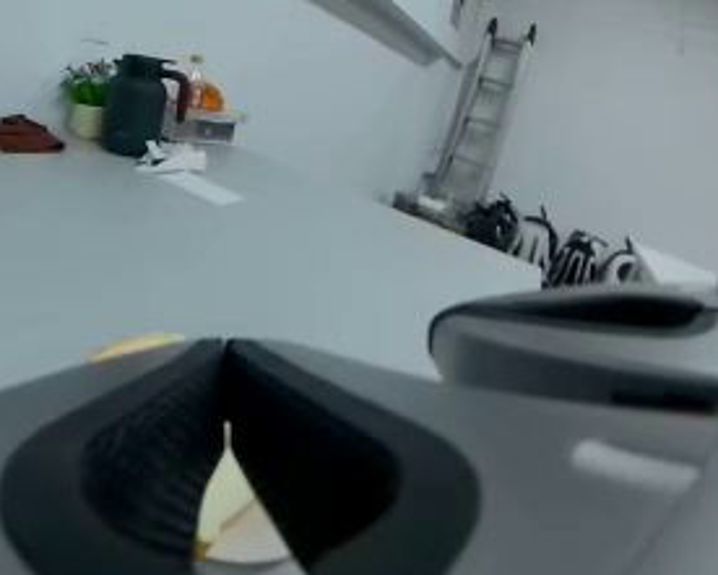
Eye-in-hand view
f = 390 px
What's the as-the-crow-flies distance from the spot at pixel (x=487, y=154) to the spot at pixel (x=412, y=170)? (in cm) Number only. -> 64.3
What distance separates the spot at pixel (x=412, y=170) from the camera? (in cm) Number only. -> 327.2
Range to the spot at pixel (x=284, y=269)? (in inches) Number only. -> 19.3
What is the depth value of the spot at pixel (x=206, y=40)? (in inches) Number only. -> 35.6
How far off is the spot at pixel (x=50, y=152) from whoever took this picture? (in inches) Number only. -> 20.7
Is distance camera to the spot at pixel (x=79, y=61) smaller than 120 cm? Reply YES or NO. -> YES
